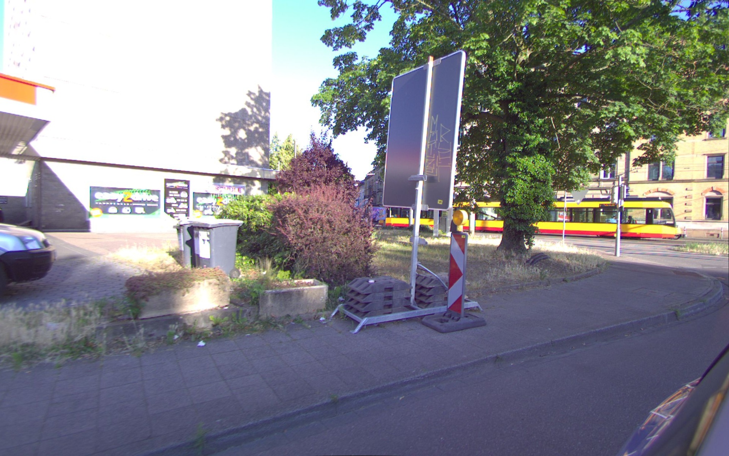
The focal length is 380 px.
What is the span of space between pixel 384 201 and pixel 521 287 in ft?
10.9

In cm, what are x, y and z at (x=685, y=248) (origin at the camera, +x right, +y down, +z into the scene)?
(1746, 128, 2017)

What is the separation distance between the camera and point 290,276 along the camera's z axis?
18.6 ft

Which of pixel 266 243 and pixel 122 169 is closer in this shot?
pixel 266 243

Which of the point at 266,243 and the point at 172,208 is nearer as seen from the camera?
the point at 266,243

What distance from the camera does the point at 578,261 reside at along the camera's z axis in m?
10.3

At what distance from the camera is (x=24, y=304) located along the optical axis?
15.3 feet

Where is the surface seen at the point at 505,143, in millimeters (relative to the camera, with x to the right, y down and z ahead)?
(4410, -2323, 11399)

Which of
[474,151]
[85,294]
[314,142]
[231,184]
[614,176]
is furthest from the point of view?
[614,176]

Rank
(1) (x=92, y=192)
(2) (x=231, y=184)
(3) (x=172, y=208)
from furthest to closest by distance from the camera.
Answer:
1. (2) (x=231, y=184)
2. (3) (x=172, y=208)
3. (1) (x=92, y=192)

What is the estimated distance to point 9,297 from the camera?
16.6 feet

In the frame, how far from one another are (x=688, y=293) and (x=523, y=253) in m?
3.47

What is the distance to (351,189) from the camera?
42.6ft

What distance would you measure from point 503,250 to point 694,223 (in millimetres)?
34800

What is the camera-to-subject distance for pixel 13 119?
10.8 meters

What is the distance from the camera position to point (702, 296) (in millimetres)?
7301

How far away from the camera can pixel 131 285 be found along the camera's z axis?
162 inches

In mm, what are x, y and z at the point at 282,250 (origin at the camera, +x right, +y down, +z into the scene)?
(-1432, 482, 6979)

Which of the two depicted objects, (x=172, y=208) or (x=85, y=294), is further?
(x=172, y=208)

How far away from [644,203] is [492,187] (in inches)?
821

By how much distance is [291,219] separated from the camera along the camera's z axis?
6227 mm

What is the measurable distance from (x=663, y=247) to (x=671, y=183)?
63.7 feet

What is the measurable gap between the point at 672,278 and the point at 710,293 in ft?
5.97
